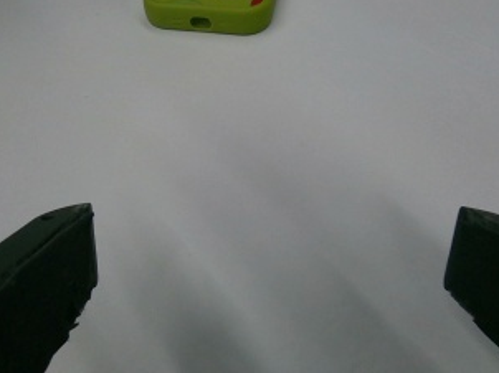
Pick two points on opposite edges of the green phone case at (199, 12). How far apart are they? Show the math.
True size ≈ 7.1 cm
Endpoints: (146, 12), (271, 12)
Size in pixels = 271 - 146 = 125 px
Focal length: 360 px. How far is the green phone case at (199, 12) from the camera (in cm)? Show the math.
Depth = focal length × true size / size in pixels = 360 × 7.1 / 125 = 20.4 cm
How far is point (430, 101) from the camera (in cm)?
16.6
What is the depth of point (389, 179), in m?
0.144
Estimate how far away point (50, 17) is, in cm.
22.3
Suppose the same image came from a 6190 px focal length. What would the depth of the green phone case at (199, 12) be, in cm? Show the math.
Depth = focal length × true size / size in pixels = 6190 × 7.1 / 125 = 351.6 cm
